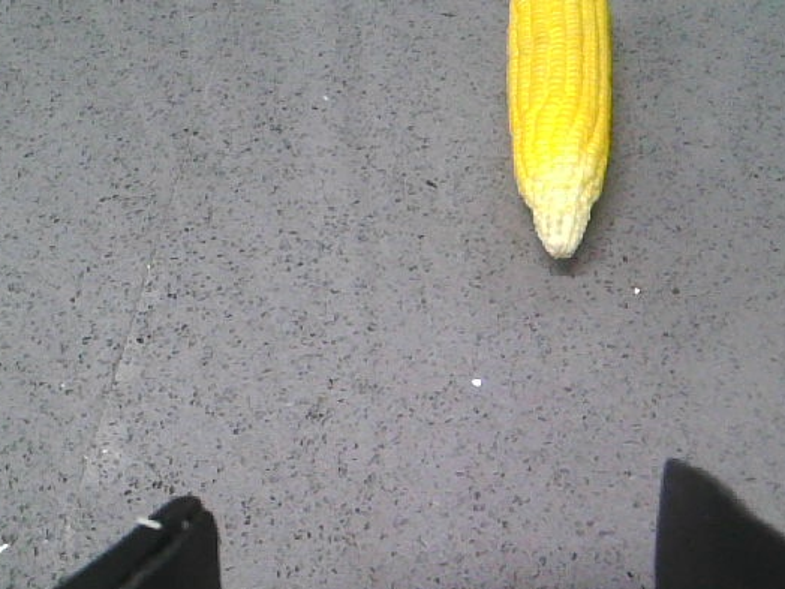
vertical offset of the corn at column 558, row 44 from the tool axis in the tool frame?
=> Up: 3.1 inches.
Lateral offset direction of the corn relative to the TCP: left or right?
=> Right.
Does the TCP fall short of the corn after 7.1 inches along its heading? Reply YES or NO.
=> YES.
